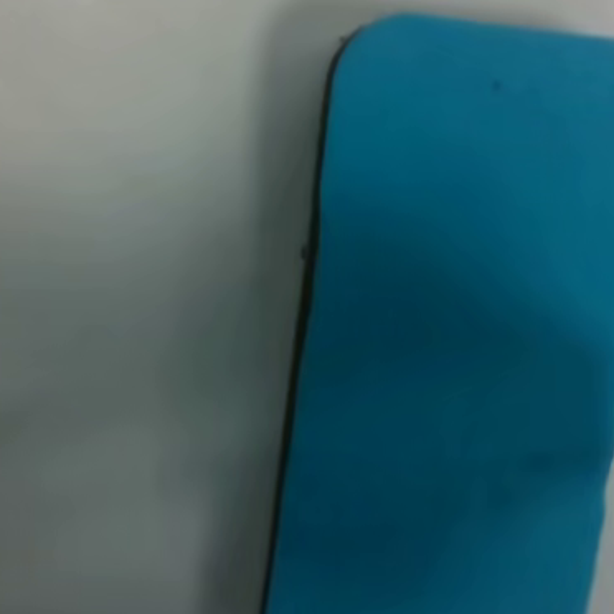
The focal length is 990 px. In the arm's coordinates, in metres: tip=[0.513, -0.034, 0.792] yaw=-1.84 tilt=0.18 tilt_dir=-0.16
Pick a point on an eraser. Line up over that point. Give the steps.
Eraser: pixel (484, 363)
Spot straight below the gripper: (349, 493)
Offset right in the image ≈ 0.018 m
Offset up in the image ≈ 0.020 m
Image right, in the arm's axes = (cos(yaw), sin(yaw)) = (cos(-1.84), sin(-1.84)) = (-0.266, -0.964)
Image up, in the arm's axes = (-sin(yaw), cos(yaw)) = (0.964, -0.266)
Move = offset right × image right + offset up × image up = 0.018 × (-0.266, -0.964) + 0.020 × (0.964, -0.266) = (0.014, -0.023) m
Goal = tip + move = (0.513, -0.034) + (0.014, -0.023) = (0.527, -0.057) m
Length of the move = √(0.014² + (-0.023)²) = 0.027 m
Lined up to begin with (within 0.02 m)? 0.027 ≥ 0.02, so no
